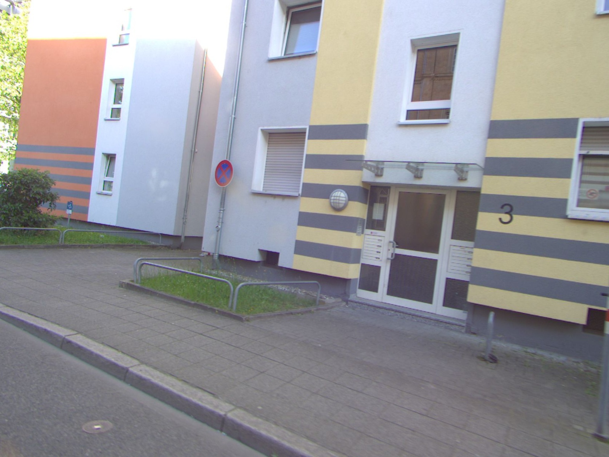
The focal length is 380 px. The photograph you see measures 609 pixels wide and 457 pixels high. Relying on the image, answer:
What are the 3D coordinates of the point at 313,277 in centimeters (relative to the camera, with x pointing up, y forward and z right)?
(-94, 747, 19)

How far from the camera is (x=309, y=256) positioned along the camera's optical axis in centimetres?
736

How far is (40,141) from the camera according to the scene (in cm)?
1692

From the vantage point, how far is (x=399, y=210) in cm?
692

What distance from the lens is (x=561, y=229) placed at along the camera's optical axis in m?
5.21

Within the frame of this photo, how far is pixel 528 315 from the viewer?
5.46m

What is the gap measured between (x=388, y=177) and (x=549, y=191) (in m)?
2.50

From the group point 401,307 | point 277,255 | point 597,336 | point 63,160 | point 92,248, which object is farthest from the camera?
point 63,160

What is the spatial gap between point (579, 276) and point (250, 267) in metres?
6.00

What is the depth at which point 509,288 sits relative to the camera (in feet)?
17.9

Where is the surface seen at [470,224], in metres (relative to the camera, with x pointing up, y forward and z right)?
(0.06, 6.28, 2.83)

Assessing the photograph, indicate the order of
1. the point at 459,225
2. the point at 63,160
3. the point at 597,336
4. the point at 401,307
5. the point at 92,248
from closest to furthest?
1. the point at 597,336
2. the point at 459,225
3. the point at 401,307
4. the point at 92,248
5. the point at 63,160

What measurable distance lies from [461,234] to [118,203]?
12.8 m

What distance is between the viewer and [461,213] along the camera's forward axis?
20.6ft

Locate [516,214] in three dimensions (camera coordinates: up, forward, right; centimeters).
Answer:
(20, 550, 318)

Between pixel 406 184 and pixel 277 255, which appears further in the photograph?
pixel 277 255

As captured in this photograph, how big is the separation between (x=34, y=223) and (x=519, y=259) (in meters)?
12.3

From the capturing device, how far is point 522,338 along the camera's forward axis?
5.48 m

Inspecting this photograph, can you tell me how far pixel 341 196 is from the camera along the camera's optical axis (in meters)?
6.98

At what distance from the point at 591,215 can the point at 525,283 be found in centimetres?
133

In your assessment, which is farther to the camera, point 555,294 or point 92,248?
point 92,248

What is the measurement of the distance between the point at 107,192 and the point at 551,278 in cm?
1512

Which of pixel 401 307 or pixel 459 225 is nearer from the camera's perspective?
pixel 459 225
